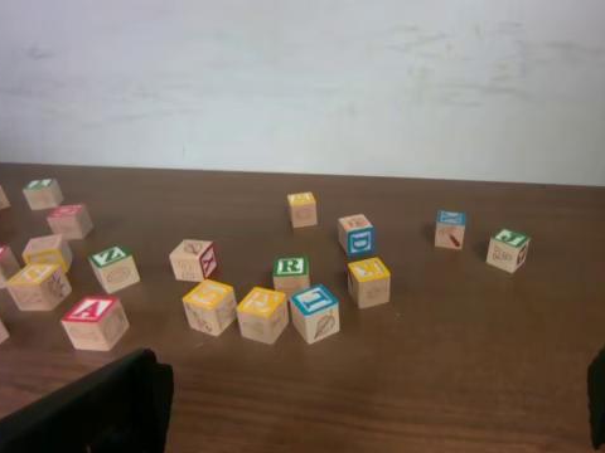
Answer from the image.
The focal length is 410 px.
- For a two-finger grasp, how wide is the yellow-faced wooden block at (261, 307)? In cm, please. Tell me briefly.
- Something like 4.2 cm.
- the depth at the yellow-faced wooden block at (261, 307)? In cm, please. Tell me briefly.
- Depth: 32.8 cm.
